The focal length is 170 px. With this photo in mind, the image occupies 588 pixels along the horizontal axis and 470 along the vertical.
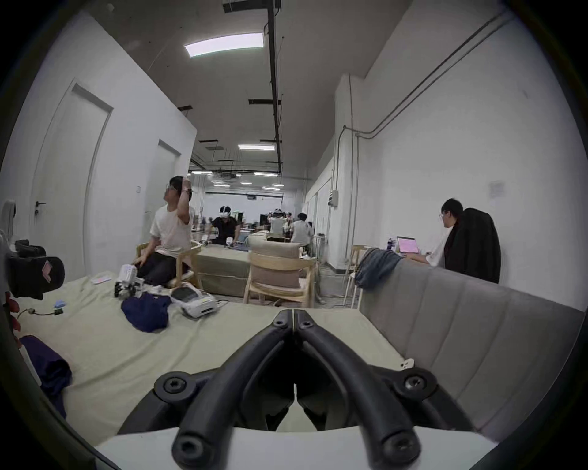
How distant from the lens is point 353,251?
2.91m

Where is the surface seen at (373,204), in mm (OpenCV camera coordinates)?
(1686, -667, 3433)

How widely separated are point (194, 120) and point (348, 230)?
7.62m

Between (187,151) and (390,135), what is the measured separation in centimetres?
426.9

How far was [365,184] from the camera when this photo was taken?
11.545 ft

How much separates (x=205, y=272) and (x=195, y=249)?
751 millimetres

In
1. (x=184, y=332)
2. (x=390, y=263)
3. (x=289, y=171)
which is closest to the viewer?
(x=184, y=332)

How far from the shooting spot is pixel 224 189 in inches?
300.43

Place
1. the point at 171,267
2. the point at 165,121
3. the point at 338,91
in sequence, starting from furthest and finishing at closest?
the point at 338,91
the point at 165,121
the point at 171,267

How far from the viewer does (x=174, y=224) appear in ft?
4.08

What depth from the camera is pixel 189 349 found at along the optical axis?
46.1 cm

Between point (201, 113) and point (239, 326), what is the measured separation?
309.16 inches

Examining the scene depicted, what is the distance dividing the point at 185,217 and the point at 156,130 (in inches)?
90.89

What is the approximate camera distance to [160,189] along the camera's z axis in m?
2.58

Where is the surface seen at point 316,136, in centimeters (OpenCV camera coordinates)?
(100.7, -453.6, 713.8)

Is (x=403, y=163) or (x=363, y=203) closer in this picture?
(x=403, y=163)

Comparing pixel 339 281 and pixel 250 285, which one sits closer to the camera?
pixel 250 285

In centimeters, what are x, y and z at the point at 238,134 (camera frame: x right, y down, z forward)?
(-272.4, -492.5, 733.4)

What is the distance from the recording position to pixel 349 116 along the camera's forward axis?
11.367 ft

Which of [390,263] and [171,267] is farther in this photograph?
[171,267]

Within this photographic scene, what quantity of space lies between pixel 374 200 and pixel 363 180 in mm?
514

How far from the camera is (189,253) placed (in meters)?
1.22

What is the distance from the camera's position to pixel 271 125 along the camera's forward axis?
6634 millimetres
